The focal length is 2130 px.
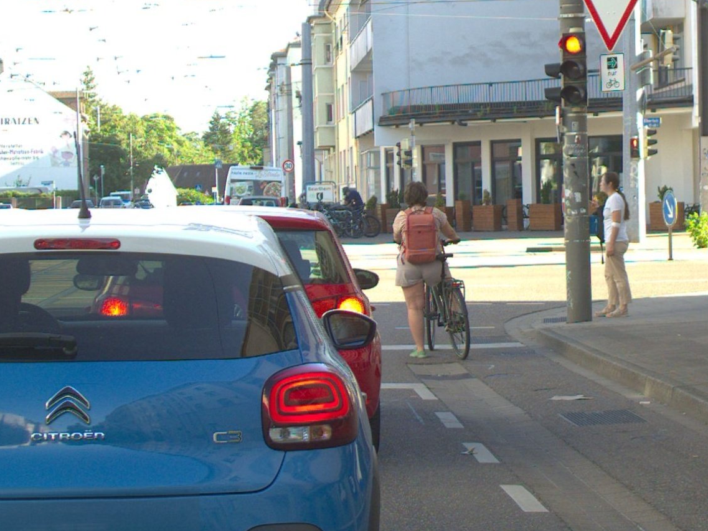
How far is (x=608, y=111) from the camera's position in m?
65.3

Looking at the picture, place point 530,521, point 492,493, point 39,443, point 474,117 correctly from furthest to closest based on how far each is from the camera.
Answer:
point 474,117, point 492,493, point 530,521, point 39,443

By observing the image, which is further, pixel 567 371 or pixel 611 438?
pixel 567 371

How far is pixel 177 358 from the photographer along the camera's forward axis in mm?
5646

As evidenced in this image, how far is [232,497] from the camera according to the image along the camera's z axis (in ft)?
18.5

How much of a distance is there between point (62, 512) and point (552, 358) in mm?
14690

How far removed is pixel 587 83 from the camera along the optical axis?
7406cm

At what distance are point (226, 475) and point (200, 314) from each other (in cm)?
45

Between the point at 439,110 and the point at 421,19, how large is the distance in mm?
3219

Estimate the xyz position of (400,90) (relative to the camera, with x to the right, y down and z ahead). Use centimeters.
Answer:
(162, -604, 7392)

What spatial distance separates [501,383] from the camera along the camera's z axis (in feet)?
59.0

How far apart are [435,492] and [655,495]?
44.8 inches

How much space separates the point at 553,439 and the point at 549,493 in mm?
2597

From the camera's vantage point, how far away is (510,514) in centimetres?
1040

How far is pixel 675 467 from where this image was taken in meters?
11.9

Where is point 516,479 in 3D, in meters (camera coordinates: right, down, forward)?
(0.89, 1.17, 11.76)

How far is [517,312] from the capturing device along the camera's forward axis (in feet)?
86.2

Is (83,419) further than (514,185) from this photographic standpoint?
No

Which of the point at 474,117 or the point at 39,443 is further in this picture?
the point at 474,117

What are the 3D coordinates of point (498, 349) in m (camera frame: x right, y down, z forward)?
(1.43, 0.83, 21.11)

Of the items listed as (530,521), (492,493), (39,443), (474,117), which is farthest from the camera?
(474,117)

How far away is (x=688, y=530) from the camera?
32.3ft

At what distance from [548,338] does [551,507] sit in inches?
462
